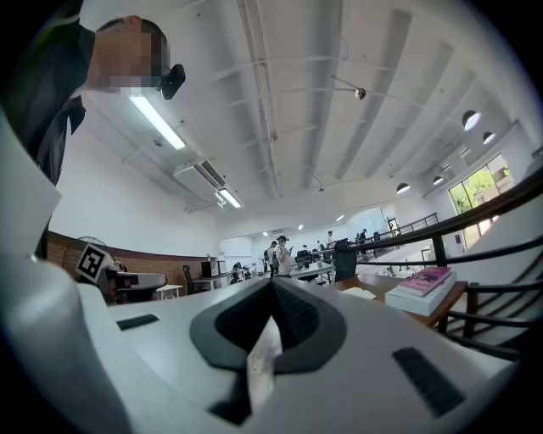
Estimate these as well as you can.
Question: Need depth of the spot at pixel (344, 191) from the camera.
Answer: The distance between the lens and the spot at pixel (344, 191) is 4751 millimetres.

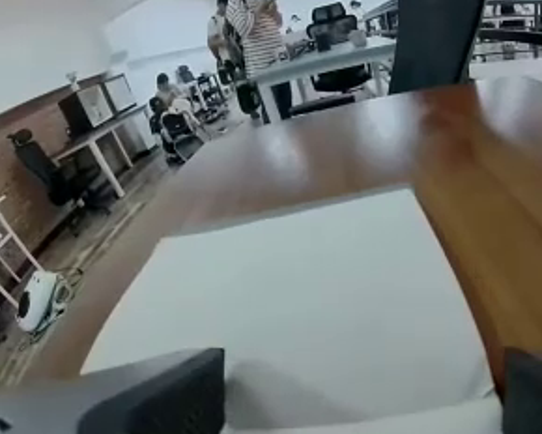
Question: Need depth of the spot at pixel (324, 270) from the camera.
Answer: The distance between the lens and the spot at pixel (324, 270) is 121 millimetres.

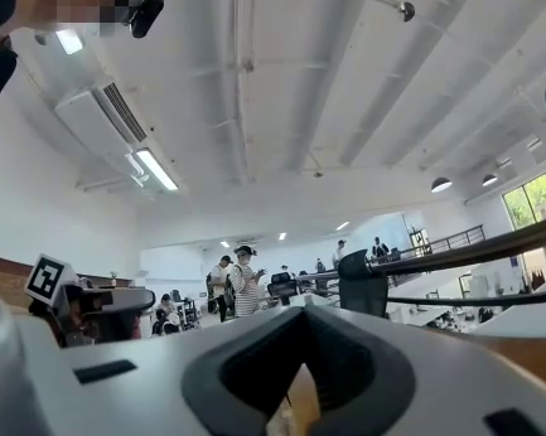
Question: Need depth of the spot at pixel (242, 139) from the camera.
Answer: The distance between the lens and the spot at pixel (242, 139) is 2987 millimetres.

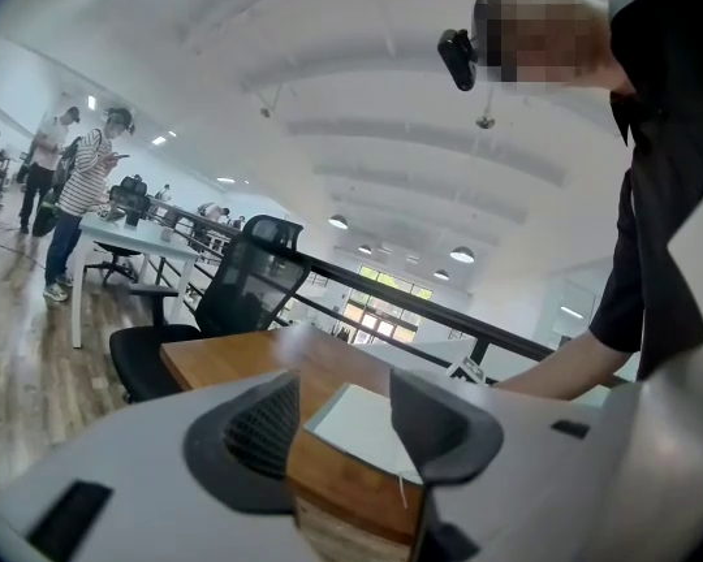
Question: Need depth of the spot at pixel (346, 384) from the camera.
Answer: The distance between the lens and the spot at pixel (346, 384) is 466 millimetres.

